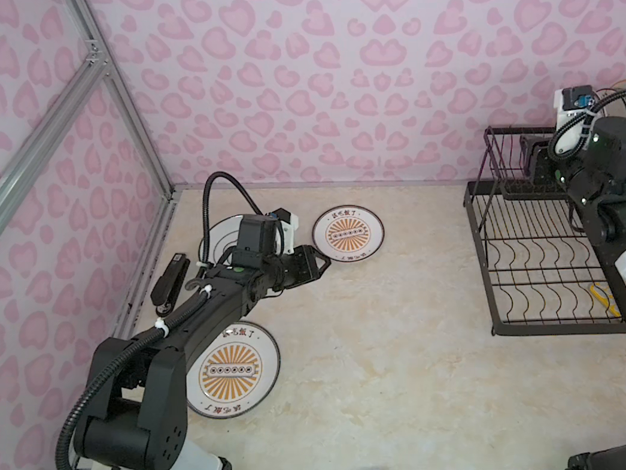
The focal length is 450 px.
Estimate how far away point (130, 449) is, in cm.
44.5
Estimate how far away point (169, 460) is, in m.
0.47
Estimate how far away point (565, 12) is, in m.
0.92
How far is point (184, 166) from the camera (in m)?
1.23
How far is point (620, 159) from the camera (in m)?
0.53
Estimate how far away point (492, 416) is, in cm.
84.8
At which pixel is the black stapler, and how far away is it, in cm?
(179, 264), 104.6 cm
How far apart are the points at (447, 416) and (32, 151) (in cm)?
86.5
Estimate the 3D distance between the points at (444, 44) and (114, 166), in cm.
79.3
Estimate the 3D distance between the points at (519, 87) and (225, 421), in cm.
92.9
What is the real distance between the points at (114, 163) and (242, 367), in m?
0.55
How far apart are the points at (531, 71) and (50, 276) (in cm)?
108.0
